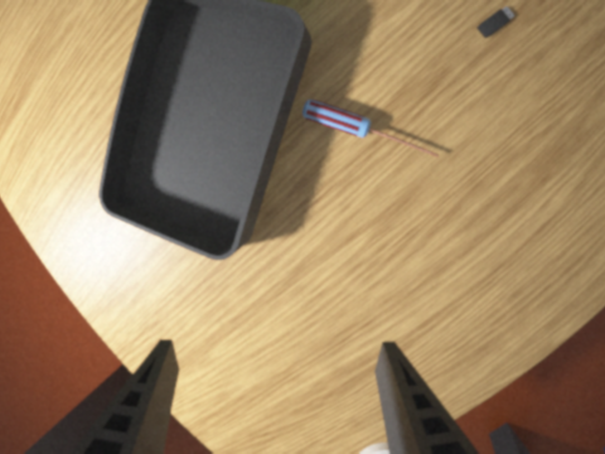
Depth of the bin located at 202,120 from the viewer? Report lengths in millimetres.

About 433 millimetres from the camera.

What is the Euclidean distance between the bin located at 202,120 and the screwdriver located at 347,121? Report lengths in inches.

They're about 6.8 inches apart.

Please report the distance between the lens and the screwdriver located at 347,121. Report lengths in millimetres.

The camera is 389 millimetres from the screwdriver located at 347,121.

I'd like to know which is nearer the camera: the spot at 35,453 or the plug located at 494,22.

Pretty sure it's the plug located at 494,22.

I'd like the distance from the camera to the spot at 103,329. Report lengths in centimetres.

Around 53.3 centimetres.

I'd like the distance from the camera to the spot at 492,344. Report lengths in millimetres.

That's 434 millimetres.

